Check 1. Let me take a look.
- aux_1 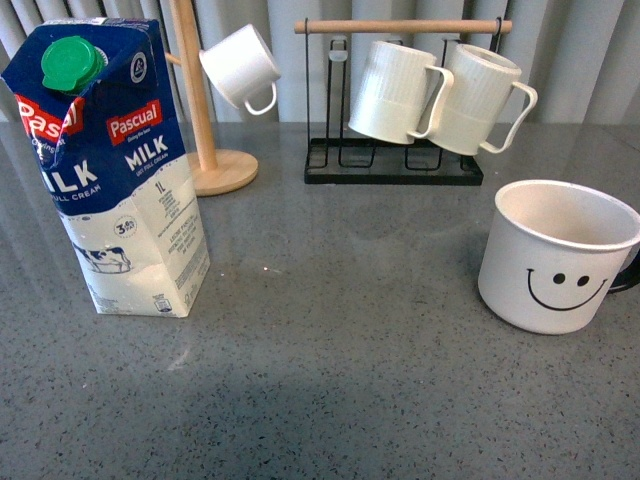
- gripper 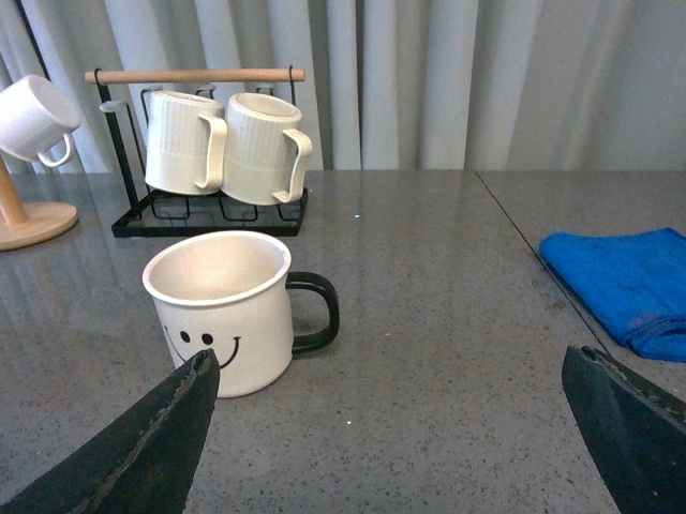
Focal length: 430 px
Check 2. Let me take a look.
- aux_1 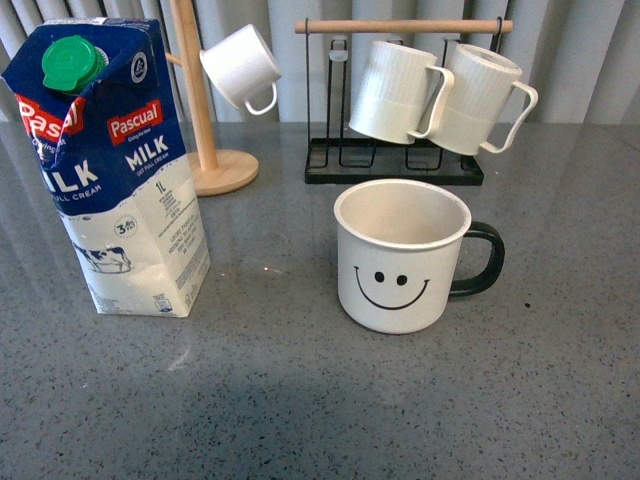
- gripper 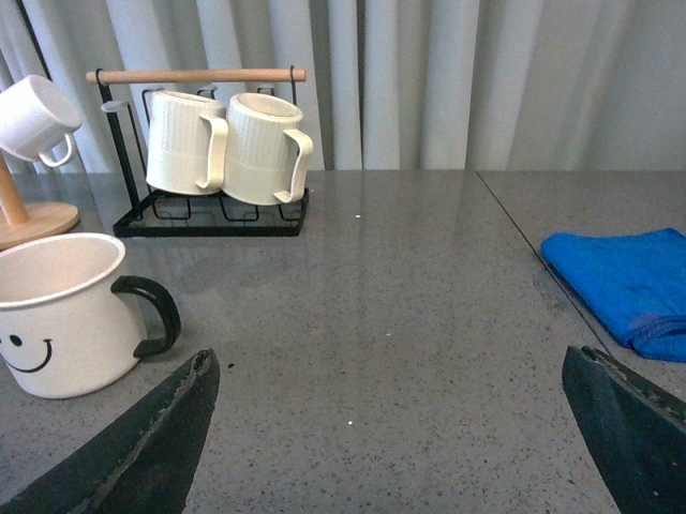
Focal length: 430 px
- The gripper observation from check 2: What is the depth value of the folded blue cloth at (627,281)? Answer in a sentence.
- It's 14.8 inches away.
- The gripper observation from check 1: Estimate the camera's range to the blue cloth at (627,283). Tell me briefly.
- Estimated at 14.7 inches.
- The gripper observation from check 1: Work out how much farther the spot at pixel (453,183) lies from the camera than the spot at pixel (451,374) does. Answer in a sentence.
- Depth difference is 13.6 inches.
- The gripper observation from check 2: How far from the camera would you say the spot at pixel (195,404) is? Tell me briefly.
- Close to 3.5 inches.
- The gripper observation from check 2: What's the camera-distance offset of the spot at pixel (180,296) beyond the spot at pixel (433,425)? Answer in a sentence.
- That's about 5.1 inches.
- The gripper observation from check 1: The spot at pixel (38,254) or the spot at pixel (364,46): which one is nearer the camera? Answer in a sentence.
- Pretty sure it's the spot at pixel (38,254).
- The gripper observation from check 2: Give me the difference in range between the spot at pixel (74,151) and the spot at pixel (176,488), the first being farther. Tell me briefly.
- Estimated 16.1 inches.
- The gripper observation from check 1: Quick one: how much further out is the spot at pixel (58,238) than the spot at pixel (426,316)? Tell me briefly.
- 5.7 inches farther.
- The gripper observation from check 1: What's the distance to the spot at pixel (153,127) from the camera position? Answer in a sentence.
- It's roughly 17.4 inches from the lens.
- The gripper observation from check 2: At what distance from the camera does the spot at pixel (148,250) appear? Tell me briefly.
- Looks like 19.1 inches.
